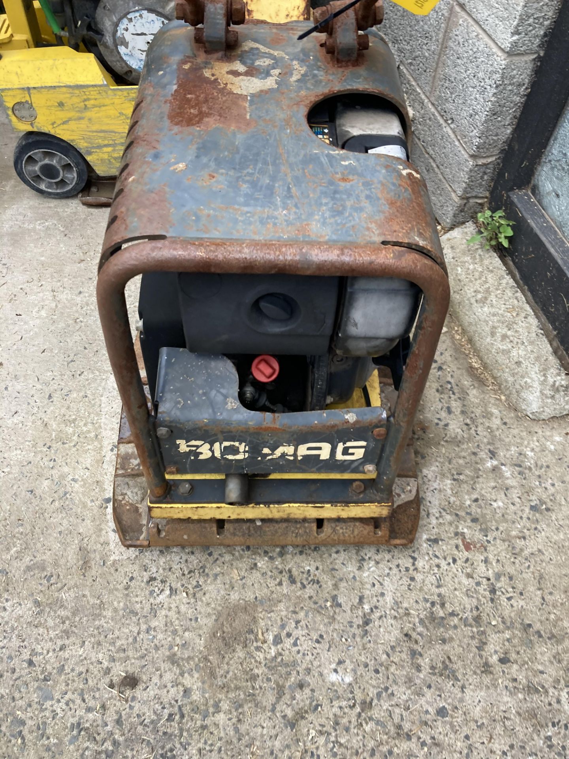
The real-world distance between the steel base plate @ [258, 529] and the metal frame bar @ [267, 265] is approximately 2 ft.
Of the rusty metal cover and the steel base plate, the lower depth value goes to the rusty metal cover.
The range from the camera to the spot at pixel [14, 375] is 6 ft.
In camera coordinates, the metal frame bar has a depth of 4 ft.
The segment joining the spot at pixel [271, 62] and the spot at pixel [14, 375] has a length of 3 ft.
